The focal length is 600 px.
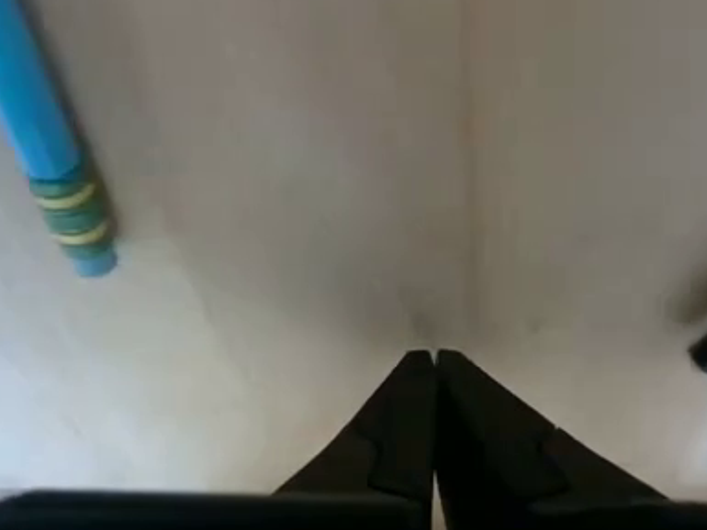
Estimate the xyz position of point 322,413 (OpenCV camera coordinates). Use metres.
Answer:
(-0.007, 0.033, 0.132)

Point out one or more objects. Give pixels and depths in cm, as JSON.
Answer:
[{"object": "blue pencil", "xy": [24, 103], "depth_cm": 7.9}]

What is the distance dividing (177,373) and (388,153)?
2.77 inches

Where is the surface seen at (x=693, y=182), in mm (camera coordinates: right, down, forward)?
(49, -12, 83)

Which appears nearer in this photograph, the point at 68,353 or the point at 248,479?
the point at 68,353

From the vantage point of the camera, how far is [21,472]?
16.4cm

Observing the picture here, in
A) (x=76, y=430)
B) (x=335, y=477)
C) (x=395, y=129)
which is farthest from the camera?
(x=76, y=430)

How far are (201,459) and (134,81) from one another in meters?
0.103

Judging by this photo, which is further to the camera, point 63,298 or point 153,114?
point 63,298

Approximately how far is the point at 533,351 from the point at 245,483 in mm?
89

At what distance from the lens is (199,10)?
0.235 feet

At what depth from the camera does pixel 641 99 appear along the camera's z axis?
0.075 m

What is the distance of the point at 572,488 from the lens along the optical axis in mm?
59

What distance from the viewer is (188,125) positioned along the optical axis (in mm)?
83

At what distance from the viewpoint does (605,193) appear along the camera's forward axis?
0.086 m

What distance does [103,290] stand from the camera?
0.357ft

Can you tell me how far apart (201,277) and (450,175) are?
4.7 cm

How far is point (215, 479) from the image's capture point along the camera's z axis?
15.9 centimetres
